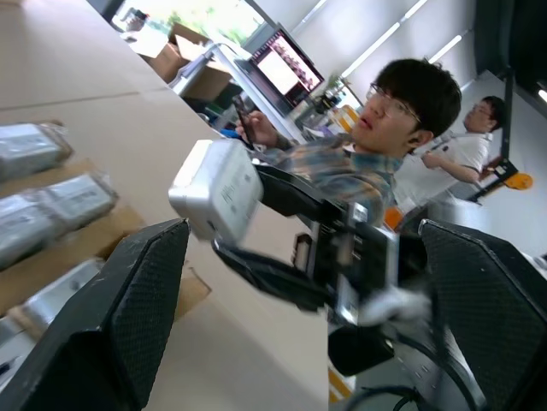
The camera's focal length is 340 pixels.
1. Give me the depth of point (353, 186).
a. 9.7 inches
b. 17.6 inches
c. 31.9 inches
c
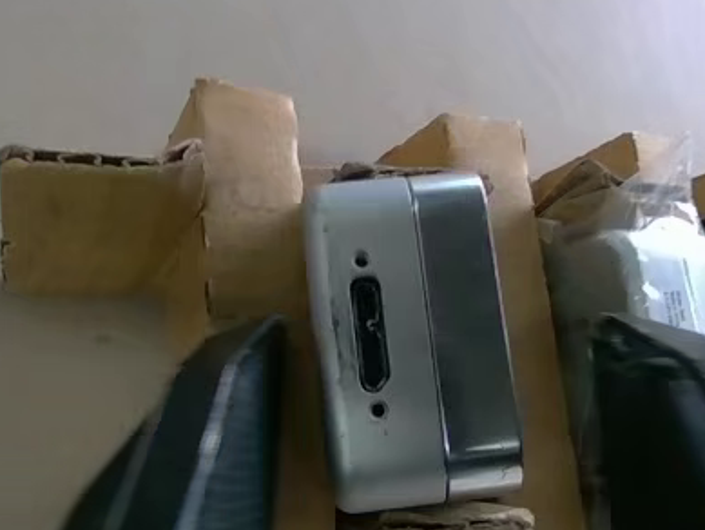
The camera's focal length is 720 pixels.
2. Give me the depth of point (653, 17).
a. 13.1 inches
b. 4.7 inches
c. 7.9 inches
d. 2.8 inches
c
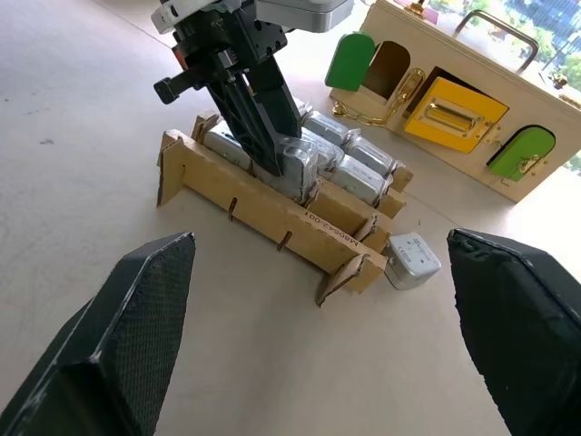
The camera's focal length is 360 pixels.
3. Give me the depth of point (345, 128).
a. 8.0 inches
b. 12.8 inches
b
